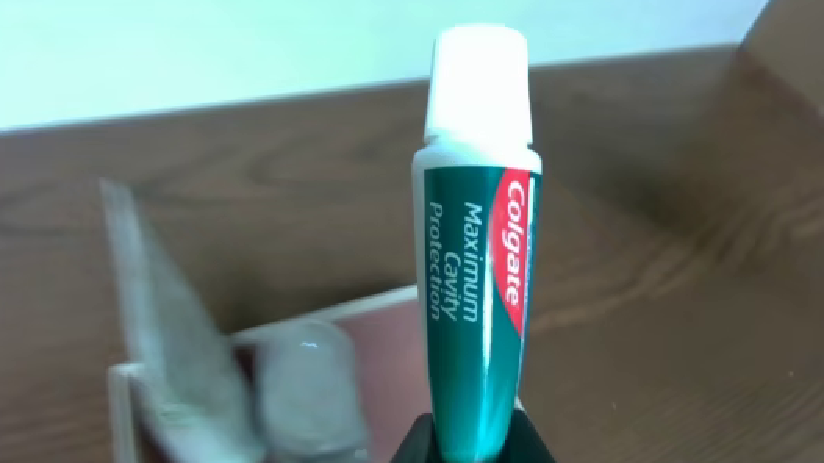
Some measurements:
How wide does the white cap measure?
1.6 cm
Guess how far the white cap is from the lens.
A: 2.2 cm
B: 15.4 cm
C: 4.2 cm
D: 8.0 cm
D: 8.0 cm
